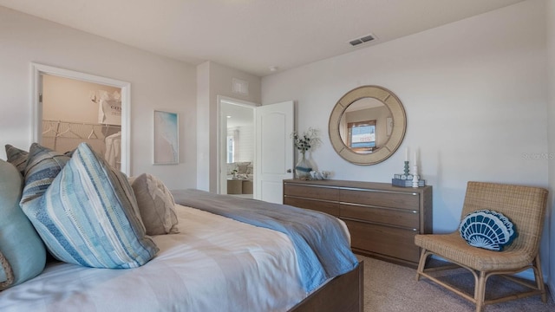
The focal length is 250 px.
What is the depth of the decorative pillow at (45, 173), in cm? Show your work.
Endpoints: (37, 143), (22, 205)
Physical size ≈ 23.1 cm
Size in the image = √((37 - 22)² + (205 - 143)²) = 64 px
Depth = focal length × physical size / size in the image = 250 × 23.1 / 64 = 90.2 cm
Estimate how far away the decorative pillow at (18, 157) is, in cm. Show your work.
Endpoints: (5, 145), (23, 174)
Physical size ≈ 14.7 cm
Size in the image = √((23 - 5)² + (174 - 145)²) = 34 px
Depth = focal length × physical size / size in the image = 250 × 14.7 / 34 = 108.1 cm
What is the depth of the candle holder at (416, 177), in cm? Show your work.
Endpoints: (416, 165), (415, 187)
Physical size ≈ 23.5 cm
Size in the image = √((416 - 415)² + (187 - 165)²) = 22 px
Depth = focal length × physical size / size in the image = 250 × 23.5 / 22 = 267.0 cm
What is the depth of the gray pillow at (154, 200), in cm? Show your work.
Endpoints: (146, 173), (166, 234)
Physical size ≈ 30.7 cm
Size in the image = √((166 - 146)² + (234 - 173)²) = 64 px
Depth = focal length × physical size / size in the image = 250 × 30.7 / 64 = 119.9 cm
